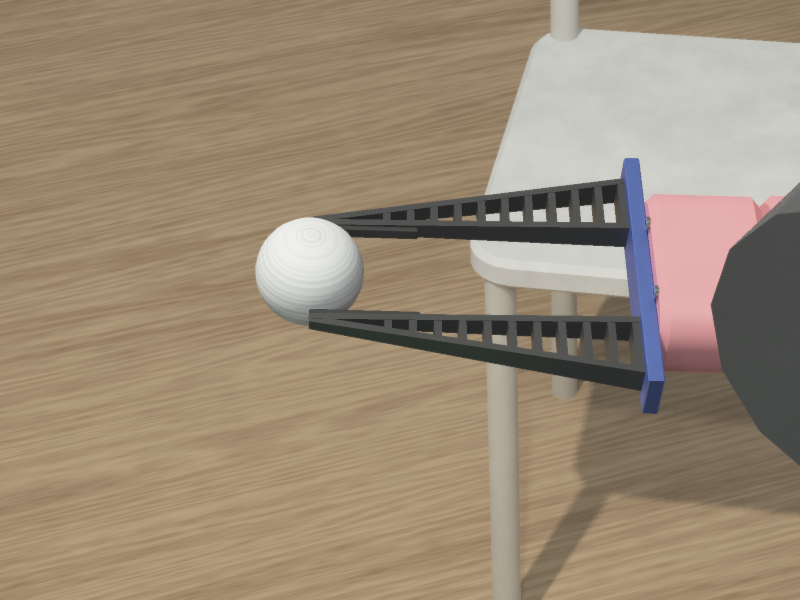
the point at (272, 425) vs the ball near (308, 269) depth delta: 1.71 m.
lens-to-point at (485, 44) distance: 3.19 m.
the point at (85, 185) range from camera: 2.94 m.
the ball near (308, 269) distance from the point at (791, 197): 0.24 m.
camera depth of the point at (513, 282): 1.98 m.
